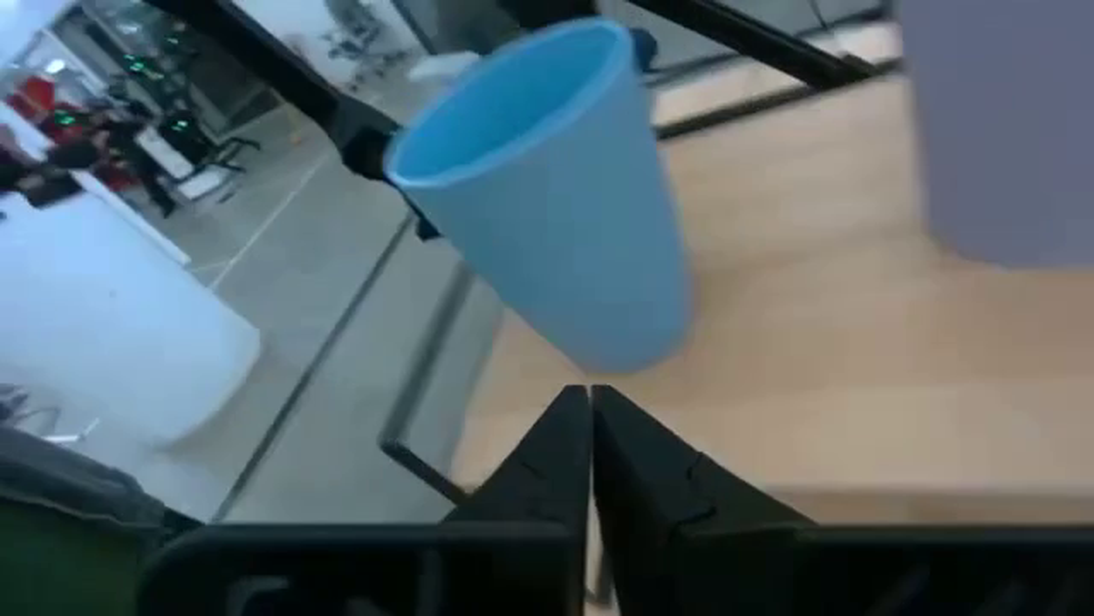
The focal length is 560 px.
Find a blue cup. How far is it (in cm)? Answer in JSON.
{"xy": [551, 189], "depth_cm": 14.8}
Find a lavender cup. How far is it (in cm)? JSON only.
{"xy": [1002, 127], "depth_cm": 13.0}
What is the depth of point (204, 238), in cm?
401.7
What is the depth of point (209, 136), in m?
4.818
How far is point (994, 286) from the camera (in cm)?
16.1
